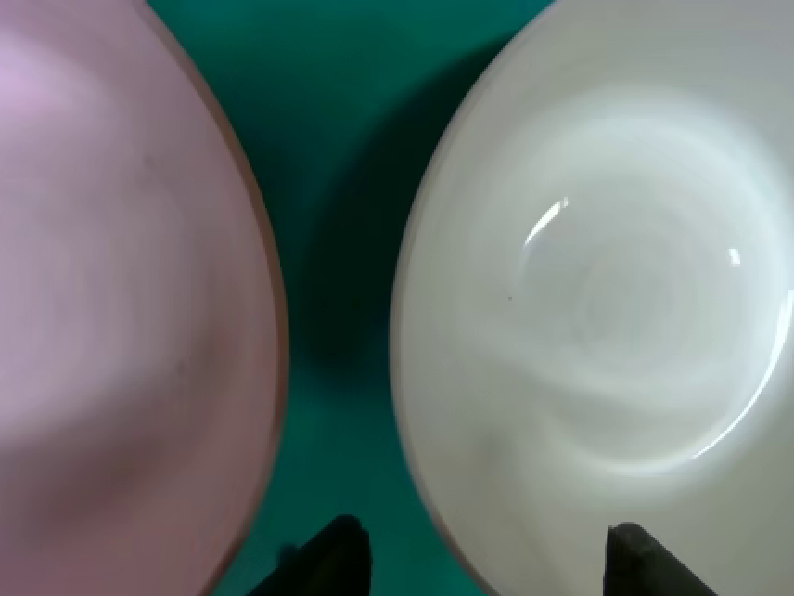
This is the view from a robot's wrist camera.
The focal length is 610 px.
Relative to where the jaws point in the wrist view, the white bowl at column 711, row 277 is 0.022 m up.
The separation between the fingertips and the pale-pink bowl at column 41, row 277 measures 0.093 m.
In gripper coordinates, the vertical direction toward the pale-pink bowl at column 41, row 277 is up.
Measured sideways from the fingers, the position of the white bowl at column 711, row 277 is 0.053 m to the right.
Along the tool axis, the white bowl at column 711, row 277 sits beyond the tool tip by 0.063 m.
